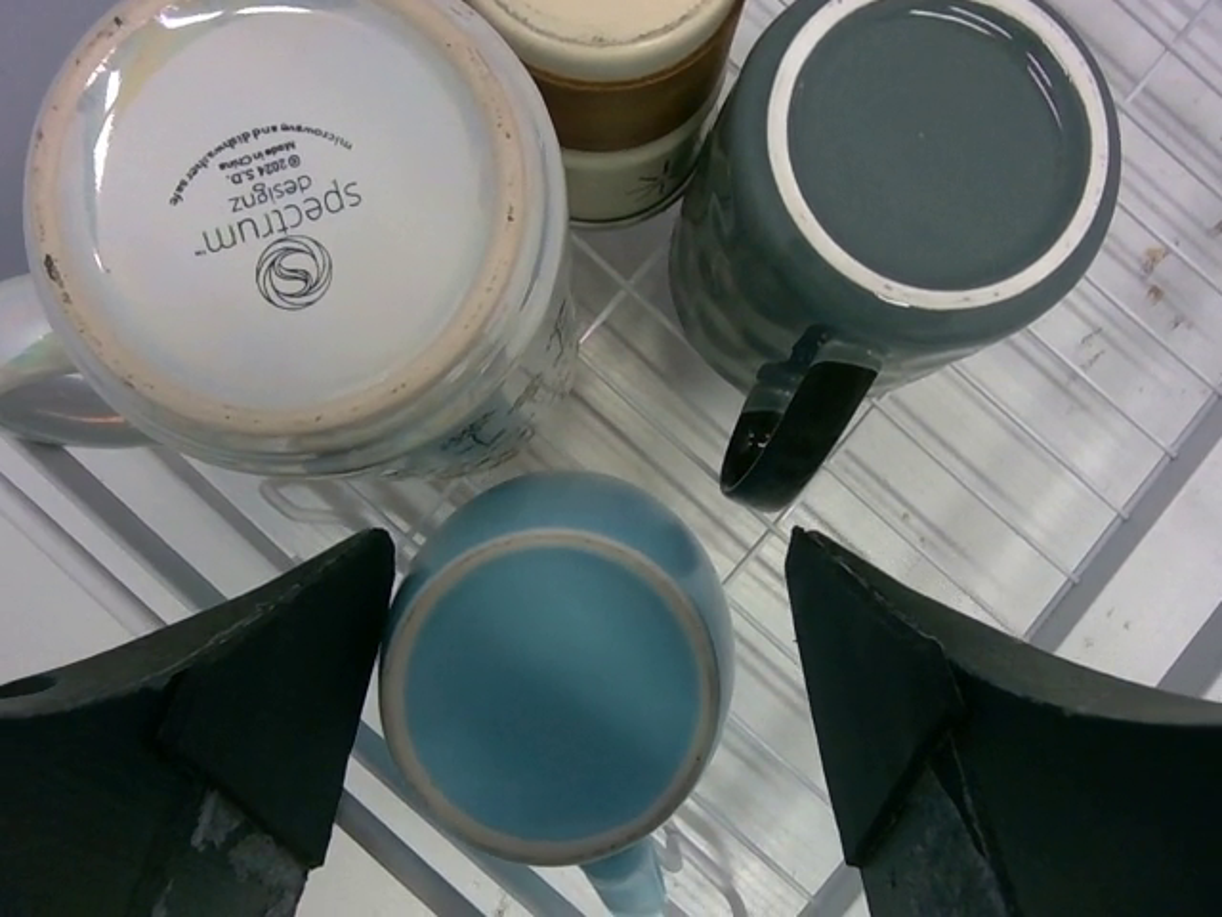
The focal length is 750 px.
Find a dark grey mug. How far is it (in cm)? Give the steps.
Pixel: (905, 182)
Opposite edges: (749, 60), (967, 352)
Apparent size = √((967 − 749)² + (352 − 60)²) = 364 px
True size ≈ 7.5 cm
Depth = focal length × true size ÷ apparent size = 750 × 7.5 ÷ 364 = 15.5 cm
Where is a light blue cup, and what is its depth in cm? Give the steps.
Pixel: (558, 654)
Opposite edges: (391, 622), (718, 730)
Apparent size = √((718 − 391)² + (730 − 622)²) = 344 px
True size ≈ 5.6 cm
Depth = focal length × true size ÷ apparent size = 750 × 5.6 ÷ 344 = 12.2 cm
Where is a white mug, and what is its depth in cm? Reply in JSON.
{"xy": [298, 234], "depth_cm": 11.5}
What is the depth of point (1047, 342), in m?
0.287
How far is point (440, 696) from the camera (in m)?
0.120
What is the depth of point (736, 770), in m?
0.273
